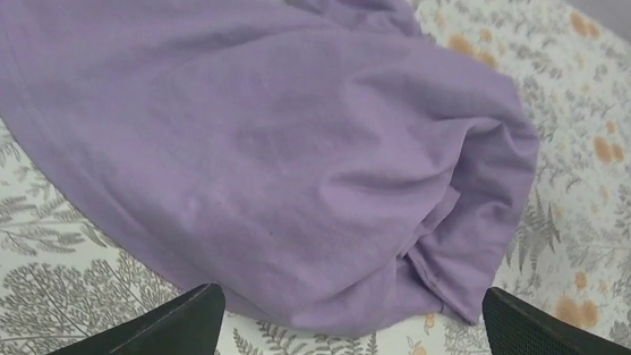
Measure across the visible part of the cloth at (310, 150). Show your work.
True size: about 34.1 cm
Endpoints: (25, 150), (537, 150)
Size in pixels = 537 - 25 = 512 px
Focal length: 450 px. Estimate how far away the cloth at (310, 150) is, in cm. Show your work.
Depth = focal length * true size / size in pixels = 450 * 34.1 / 512 = 30.0 cm
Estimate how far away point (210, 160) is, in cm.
30.5
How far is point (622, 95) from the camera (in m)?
0.676
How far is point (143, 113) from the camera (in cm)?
29.2
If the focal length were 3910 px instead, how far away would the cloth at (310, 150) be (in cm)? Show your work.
Depth = focal length * true size / size in pixels = 3910 * 34.1 / 512 = 260.4 cm
